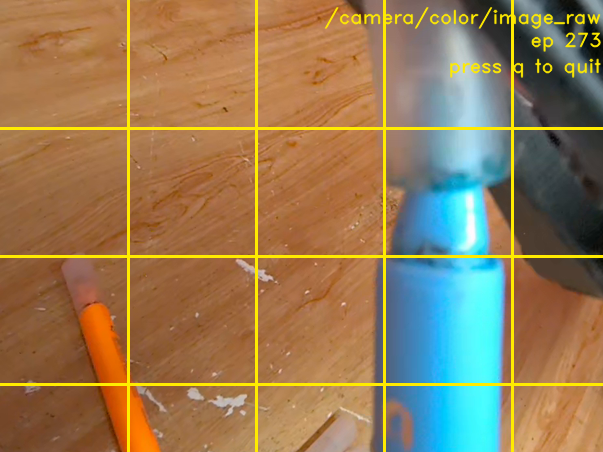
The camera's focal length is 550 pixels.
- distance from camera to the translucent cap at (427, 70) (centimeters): 5.5
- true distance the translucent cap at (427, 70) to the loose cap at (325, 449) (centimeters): 30.3
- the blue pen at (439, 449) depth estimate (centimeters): 5.8
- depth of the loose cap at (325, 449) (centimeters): 32.6
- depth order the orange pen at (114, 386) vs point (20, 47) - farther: point (20, 47)
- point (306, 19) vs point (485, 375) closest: point (485, 375)
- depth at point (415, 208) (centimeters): 5.9
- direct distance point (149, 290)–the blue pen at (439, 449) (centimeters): 33.4
